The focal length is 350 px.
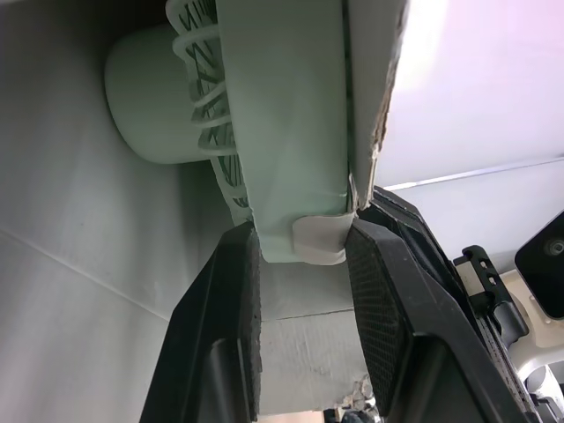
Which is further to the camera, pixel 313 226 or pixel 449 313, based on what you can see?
pixel 313 226

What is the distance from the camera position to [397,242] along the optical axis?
0.248 ft

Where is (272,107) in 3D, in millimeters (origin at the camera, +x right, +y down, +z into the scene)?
(-2, -22, 71)

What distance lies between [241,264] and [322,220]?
0.085ft

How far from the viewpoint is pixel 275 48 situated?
0.066 metres

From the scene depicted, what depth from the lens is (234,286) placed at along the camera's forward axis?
69 mm

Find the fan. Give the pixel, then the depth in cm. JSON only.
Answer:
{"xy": [280, 132], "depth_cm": 7.4}

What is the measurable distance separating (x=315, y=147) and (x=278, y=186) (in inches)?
0.51

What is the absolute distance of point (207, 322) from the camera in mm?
63

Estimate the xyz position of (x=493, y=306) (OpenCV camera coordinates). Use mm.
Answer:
(87, 39, 143)

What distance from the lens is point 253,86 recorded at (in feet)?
0.227

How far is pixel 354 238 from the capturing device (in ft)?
0.278

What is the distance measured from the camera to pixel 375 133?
65mm

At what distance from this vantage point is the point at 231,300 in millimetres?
67

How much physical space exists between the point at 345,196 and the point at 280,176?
0.016m

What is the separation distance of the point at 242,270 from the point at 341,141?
0.112ft
